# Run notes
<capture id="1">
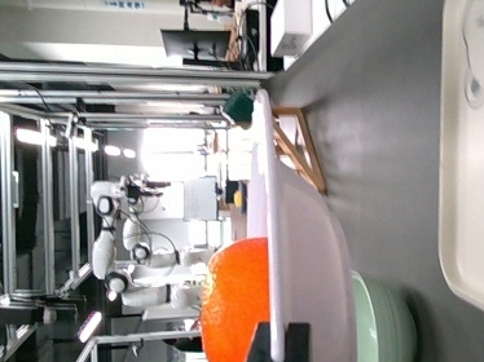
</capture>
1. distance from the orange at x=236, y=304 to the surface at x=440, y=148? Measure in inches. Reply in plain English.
Straight-line distance, the orange at x=236, y=304 to the surface at x=440, y=148: 11.9 inches.
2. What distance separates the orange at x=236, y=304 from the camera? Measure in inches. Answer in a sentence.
The camera's distance to the orange at x=236, y=304 comes out to 8.0 inches.
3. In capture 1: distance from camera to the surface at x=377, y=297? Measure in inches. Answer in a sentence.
Looking through the camera, the surface at x=377, y=297 is about 19.7 inches away.
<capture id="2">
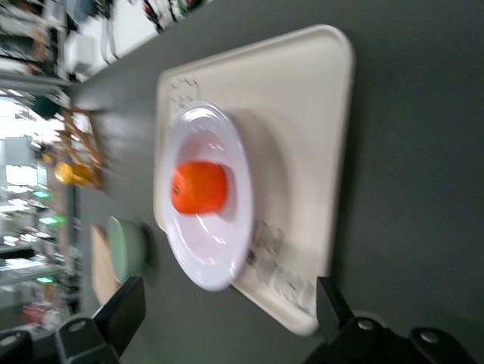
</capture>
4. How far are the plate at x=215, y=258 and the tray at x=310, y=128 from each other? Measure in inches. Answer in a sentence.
The real-world distance between the plate at x=215, y=258 and the tray at x=310, y=128 is approximately 7.7 inches.
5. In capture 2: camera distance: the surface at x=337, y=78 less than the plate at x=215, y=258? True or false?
True
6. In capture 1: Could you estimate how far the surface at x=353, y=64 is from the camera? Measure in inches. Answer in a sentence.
The camera is separated from the surface at x=353, y=64 by 28.8 inches.
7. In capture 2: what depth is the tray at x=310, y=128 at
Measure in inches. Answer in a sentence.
Measured from the camera, the tray at x=310, y=128 is 10.2 inches away.
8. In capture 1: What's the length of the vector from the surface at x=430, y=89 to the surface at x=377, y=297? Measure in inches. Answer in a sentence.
The estimated distance from the surface at x=377, y=297 to the surface at x=430, y=89 is 8.5 inches.
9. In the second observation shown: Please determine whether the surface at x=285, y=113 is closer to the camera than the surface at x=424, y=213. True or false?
False
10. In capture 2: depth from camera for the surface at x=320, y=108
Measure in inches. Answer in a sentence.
The estimated depth of the surface at x=320, y=108 from the camera is 9.8 inches.
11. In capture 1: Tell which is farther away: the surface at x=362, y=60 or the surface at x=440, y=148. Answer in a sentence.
Of the surface at x=362, y=60 and the surface at x=440, y=148, the camera is farther from the surface at x=362, y=60.
